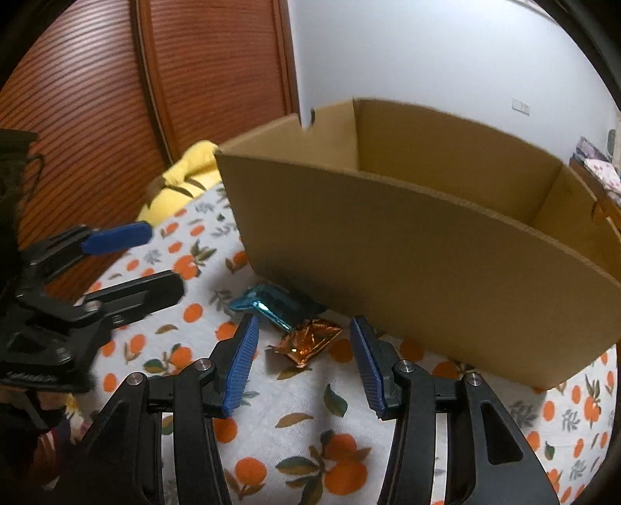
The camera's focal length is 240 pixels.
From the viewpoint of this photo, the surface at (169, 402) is 6 cm away.
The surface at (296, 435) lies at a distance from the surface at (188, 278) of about 18 cm.
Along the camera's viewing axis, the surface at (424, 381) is 7 cm out.
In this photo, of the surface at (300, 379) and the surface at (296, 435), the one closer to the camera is the surface at (296, 435).
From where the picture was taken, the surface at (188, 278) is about 23 cm away.
